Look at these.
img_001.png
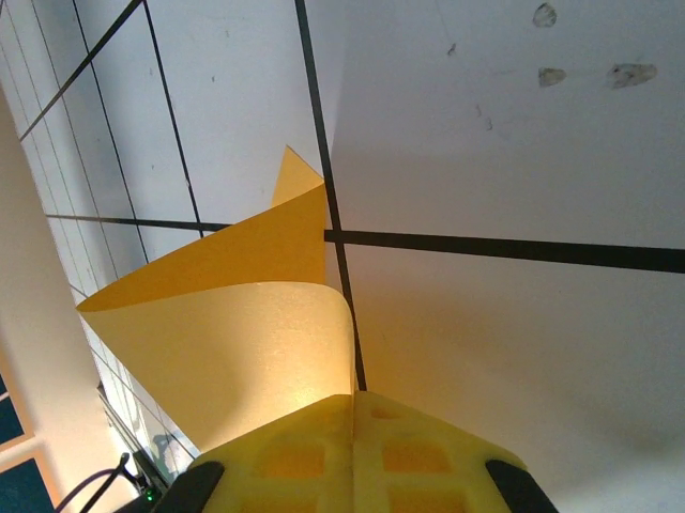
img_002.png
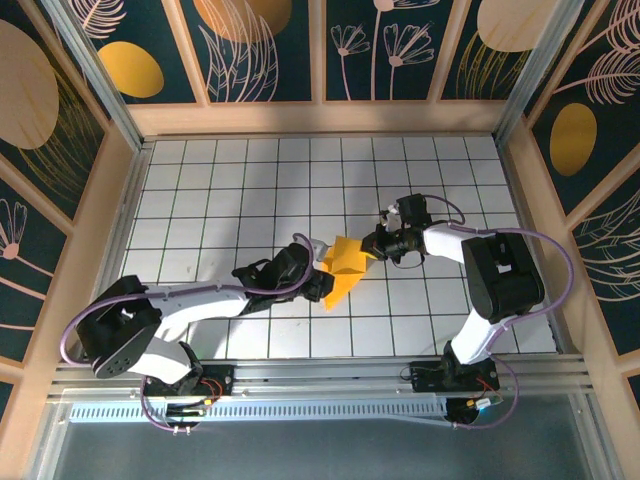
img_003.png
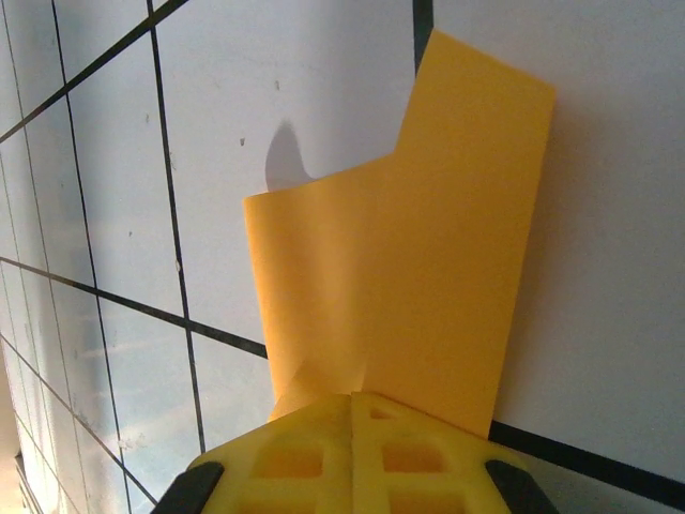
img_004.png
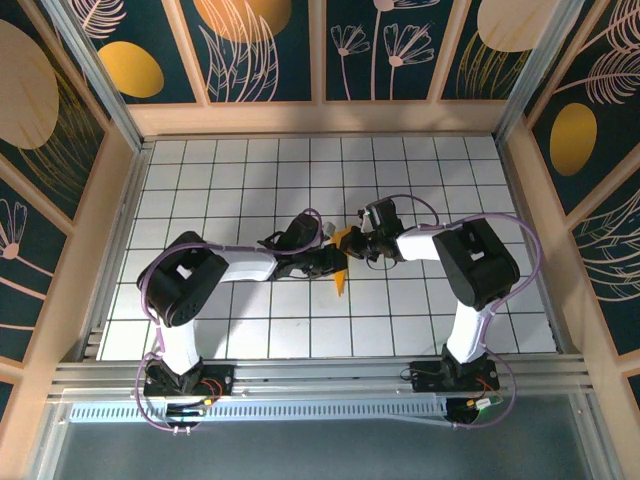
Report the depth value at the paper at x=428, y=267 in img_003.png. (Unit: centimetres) about 7.1 cm
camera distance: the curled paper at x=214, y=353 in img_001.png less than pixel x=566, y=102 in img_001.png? no
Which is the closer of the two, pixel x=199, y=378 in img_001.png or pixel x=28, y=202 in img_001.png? pixel x=199, y=378 in img_001.png
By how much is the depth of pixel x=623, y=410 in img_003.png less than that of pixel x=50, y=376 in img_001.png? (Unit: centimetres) 60.4 cm
